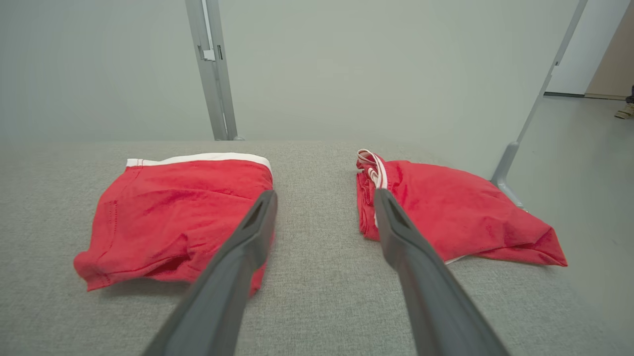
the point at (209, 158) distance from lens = 28 cm.
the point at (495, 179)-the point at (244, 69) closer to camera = The point at (244, 69).
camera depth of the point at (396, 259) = 8 cm.
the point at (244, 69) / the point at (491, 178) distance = 94 cm.
